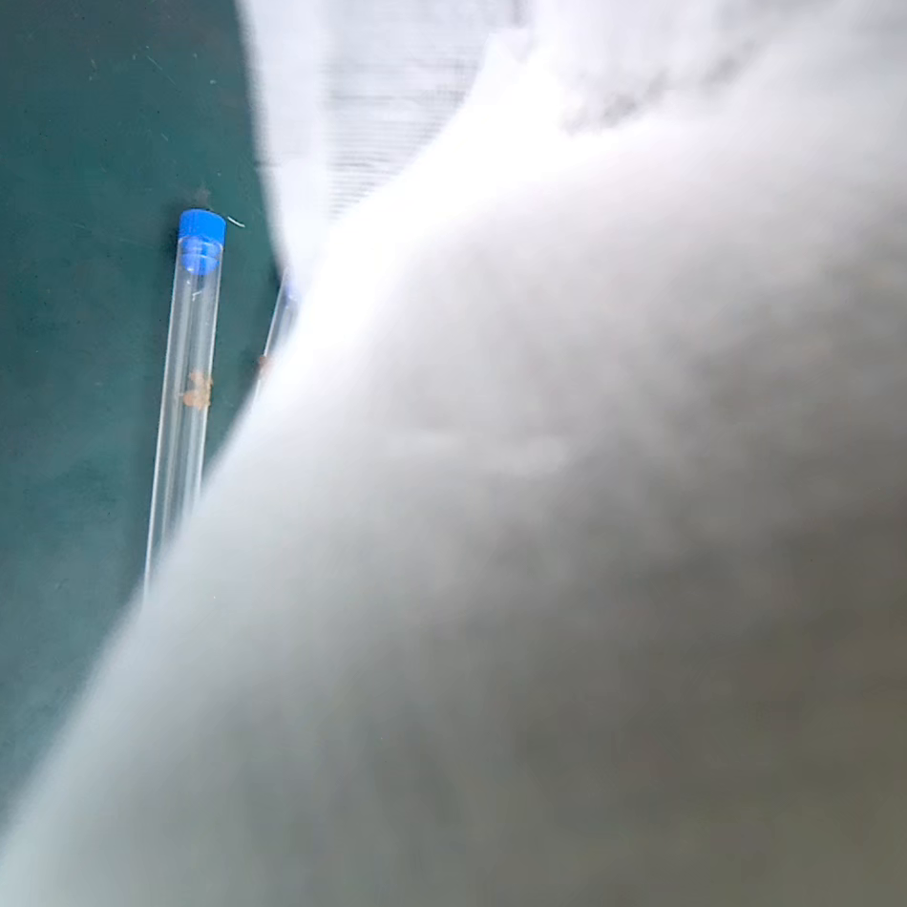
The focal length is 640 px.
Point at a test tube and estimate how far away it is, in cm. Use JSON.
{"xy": [198, 230], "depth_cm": 24.1}
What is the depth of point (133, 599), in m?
0.21
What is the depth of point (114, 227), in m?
0.23
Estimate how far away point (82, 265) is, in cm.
21.9
